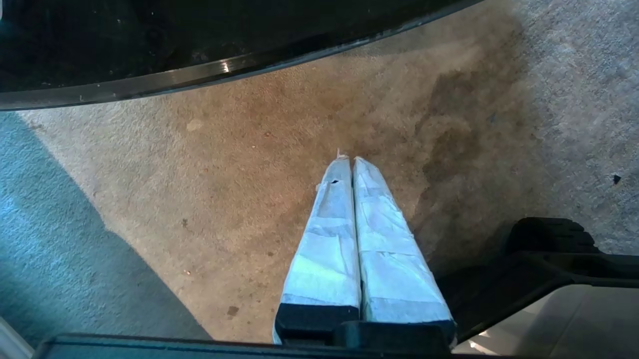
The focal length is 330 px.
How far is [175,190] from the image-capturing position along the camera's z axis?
569 mm

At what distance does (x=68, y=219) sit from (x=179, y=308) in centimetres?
26.1

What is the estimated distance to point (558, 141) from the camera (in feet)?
1.72

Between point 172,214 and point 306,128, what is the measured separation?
0.936 feet

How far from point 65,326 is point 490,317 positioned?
0.76 meters

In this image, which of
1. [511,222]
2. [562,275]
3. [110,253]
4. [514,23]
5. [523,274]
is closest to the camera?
[562,275]

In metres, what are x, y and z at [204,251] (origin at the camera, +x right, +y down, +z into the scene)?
(-0.208, 0.122, 0.591)

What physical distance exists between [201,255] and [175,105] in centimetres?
26.8

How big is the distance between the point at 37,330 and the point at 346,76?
0.77 meters

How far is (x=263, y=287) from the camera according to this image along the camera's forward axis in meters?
0.60

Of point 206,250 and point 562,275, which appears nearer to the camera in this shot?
point 562,275

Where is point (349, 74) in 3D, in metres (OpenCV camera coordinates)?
(0.050, -0.178, 0.517)

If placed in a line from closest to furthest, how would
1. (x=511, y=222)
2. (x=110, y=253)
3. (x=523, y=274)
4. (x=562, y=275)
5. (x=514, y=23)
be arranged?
(x=562, y=275) → (x=523, y=274) → (x=514, y=23) → (x=511, y=222) → (x=110, y=253)

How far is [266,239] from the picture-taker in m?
0.58

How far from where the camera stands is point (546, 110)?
51.6 cm

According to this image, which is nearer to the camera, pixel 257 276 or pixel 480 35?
pixel 480 35

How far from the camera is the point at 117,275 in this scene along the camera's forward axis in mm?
610

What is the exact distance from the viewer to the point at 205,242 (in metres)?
0.59

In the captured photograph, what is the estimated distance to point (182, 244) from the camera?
0.59m

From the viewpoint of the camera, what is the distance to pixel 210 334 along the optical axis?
628 mm

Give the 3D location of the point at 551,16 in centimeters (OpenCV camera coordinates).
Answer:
(35.5, -25.7, 48.7)

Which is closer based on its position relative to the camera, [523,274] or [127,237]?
[523,274]

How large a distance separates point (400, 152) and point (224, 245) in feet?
1.16
